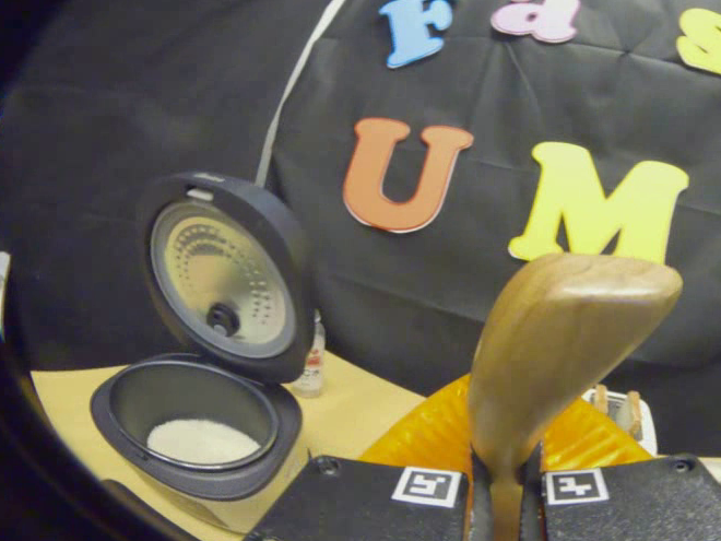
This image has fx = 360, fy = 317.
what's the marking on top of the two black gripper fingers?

black and white square fiducial tags

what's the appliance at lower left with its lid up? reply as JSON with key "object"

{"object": "rice cooker"}

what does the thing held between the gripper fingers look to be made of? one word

Wood

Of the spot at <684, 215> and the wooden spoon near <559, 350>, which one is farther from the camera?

The spot at <684, 215>

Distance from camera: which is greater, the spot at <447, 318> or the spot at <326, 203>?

The spot at <326, 203>

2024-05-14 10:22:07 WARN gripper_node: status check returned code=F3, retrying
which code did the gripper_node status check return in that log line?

The status check returned code F3.

